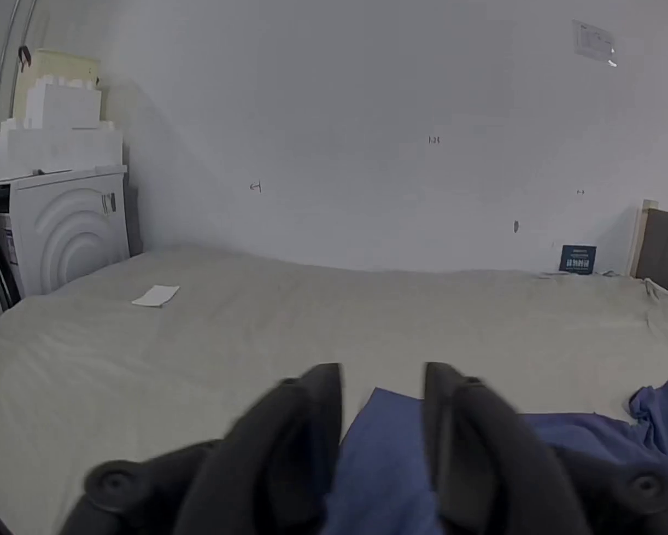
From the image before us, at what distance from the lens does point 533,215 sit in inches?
37.72

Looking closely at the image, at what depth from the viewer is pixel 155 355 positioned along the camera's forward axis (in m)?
0.526

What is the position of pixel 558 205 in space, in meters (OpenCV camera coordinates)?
(0.828, -0.215, 0.927)

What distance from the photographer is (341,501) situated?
11.65 inches

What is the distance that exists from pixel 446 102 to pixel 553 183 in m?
0.499

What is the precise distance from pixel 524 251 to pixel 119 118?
1.866 metres

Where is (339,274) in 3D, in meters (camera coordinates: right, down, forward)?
(0.018, 0.023, 1.015)

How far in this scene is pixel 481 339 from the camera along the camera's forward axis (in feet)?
2.002

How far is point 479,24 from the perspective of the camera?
2.540ft

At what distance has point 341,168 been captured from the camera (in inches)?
40.88

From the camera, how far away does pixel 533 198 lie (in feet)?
3.083

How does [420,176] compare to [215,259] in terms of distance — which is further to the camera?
[215,259]

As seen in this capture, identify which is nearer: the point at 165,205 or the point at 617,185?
the point at 617,185

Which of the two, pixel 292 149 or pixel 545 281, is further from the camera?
pixel 292 149

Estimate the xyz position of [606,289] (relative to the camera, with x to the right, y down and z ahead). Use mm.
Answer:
(901, 105, 765)

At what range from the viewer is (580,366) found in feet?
1.534

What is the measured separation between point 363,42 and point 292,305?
0.897 m

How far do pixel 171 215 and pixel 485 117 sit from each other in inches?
51.52

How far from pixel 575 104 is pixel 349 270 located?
1.056 metres

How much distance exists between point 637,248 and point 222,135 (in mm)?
1733

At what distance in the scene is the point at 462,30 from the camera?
797 mm
